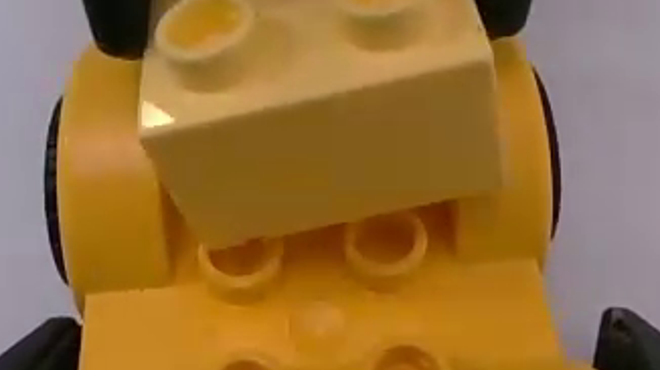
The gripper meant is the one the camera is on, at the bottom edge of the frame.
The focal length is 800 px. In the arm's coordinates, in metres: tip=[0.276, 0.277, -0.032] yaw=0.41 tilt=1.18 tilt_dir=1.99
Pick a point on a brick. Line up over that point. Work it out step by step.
Brick: at (316, 63)
Spot straight below the gripper: (340, 360)
Offset right in the picture ≈ -0.001 m
Offset up in the picture ≈ 0.013 m
Picture right, in the arm's axes = (cos(yaw), sin(yaw)) = (cos(0.41), sin(0.41)) = (0.917, 0.399)
Picture up, in the arm's axes = (-sin(yaw), cos(yaw)) = (-0.399, 0.917)
Move = offset right × picture right + offset up × picture up = -0.001 × (0.917, 0.399) + 0.013 × (-0.399, 0.917) = (-0.006, 0.012) m
Goal = tip + move = (0.276, 0.277) + (-0.006, 0.012) = (0.270, 0.289) m
Length of the move = √((-0.006)² + 0.012²) = 0.013 m
Lined up before the move (within 0.02 m)? 0.013 < 0.02, so yes
